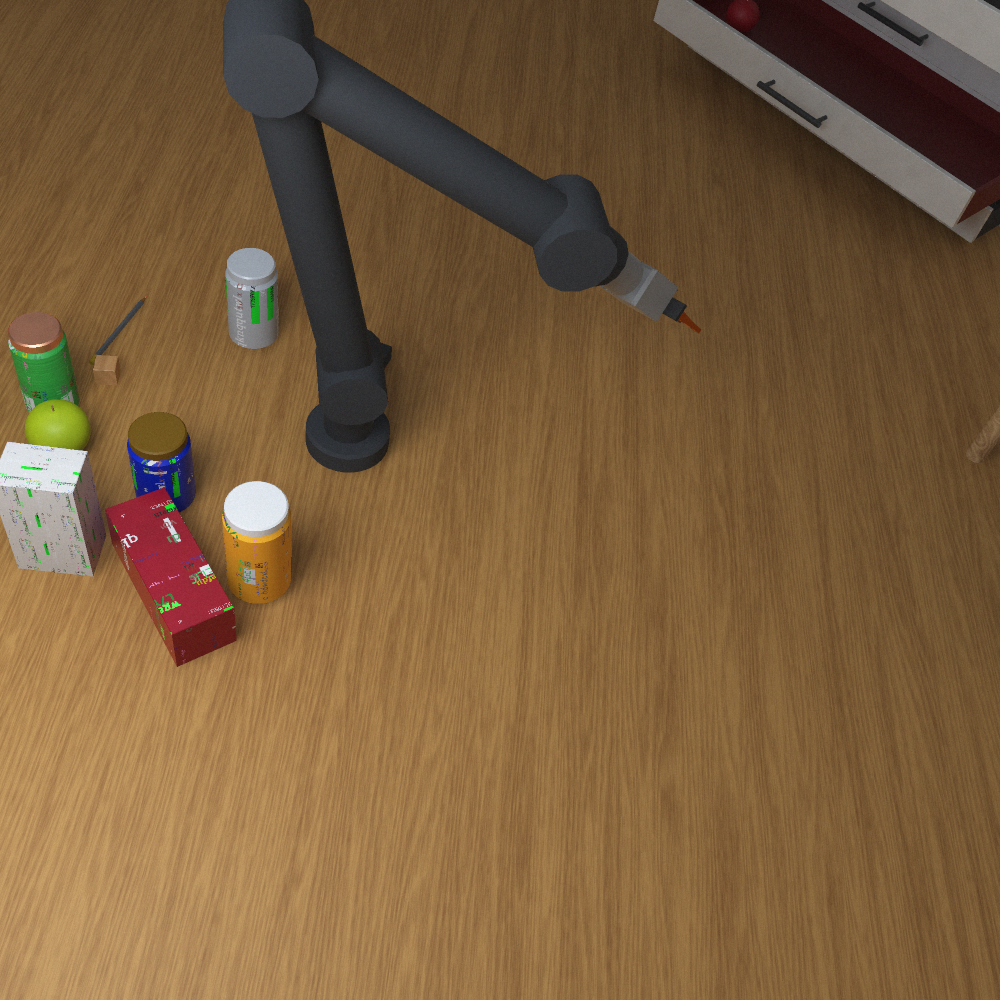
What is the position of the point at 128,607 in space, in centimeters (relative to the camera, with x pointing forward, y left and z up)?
(128.9, 43.2, -12.5)

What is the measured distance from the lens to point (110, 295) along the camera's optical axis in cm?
159.3

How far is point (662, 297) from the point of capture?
50.86 inches

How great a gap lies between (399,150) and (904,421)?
957 millimetres

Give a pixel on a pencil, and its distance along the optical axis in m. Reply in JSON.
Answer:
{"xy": [117, 330], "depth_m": 1.543}

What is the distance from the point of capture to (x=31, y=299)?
1565 mm

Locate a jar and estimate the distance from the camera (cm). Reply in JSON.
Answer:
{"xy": [257, 542], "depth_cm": 121.4}

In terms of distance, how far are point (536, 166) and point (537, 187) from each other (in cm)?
85.0

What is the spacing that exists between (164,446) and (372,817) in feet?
1.596

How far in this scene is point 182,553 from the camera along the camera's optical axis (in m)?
1.260

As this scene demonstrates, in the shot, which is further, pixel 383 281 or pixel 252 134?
pixel 252 134

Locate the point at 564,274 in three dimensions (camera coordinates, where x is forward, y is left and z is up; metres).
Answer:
(1.168, -0.068, 0.238)

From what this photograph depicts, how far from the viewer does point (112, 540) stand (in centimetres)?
132.3

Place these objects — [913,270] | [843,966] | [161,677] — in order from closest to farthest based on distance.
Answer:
[843,966] < [161,677] < [913,270]

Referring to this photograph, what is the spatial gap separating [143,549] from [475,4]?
4.895 ft

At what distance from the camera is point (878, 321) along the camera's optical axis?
1.814m

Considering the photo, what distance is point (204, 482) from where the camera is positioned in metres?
1.415

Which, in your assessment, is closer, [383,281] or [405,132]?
[405,132]

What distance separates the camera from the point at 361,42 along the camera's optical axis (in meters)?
2.096
